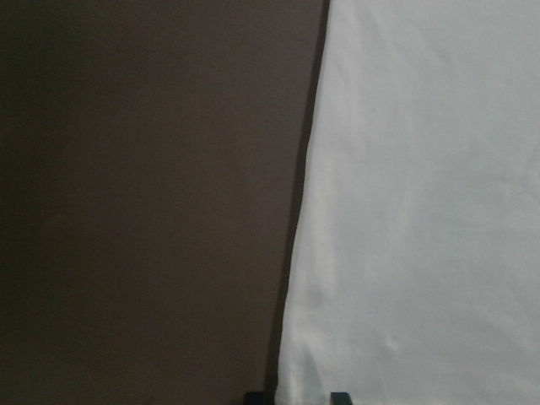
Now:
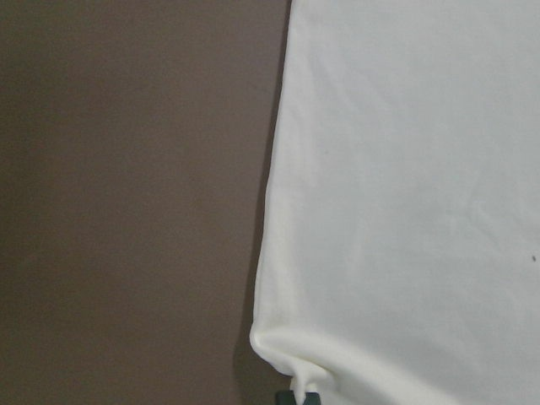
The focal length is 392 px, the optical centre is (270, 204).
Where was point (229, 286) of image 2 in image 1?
[266, 252]
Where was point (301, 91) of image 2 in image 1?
[347, 42]
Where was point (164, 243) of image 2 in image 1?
[197, 205]
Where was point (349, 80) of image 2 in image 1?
[399, 31]
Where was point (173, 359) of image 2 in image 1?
[207, 327]
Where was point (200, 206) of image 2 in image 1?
[236, 166]
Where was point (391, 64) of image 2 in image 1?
[445, 14]
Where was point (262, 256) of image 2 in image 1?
[302, 221]
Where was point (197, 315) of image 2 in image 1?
[232, 282]
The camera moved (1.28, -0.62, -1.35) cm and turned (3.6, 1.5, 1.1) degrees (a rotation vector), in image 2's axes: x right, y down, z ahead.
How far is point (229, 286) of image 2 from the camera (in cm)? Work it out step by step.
In image 1: (266, 252)
Lens distortion: small
With the camera's turn undone = (266, 252) rotated by (-3.6, -1.5, -1.1) degrees = (257, 277)
Shift in x = 257 - 229 = 28 px
Pixels from centre = 257 - 270 = -13 px
Depth = (focal length * move right - pixels from centre * move ahead) / shift = (392 * 1.28 - (-13) * (-1.35)) / 28 = (501.76 - 17.55) / 28 = 484.21 / 28 = 17.3 cm
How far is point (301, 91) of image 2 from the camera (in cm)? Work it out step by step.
In image 1: (347, 42)
Lens distortion: small
With the camera's turn undone = (347, 42) rotated by (-3.6, -1.5, -1.1) degrees = (332, 70)
Shift in x = 332 - 301 = 31 px
Pixels from centre = 332 - 270 = 62 px
Depth = (focal length * move right - pixels from centre * move ahead) / shift = (392 * 1.28 - 62 * (-1.35)) / 31 = (501.76 - (-83.7)) / 31 = 585.46 / 31 = 18.9 cm
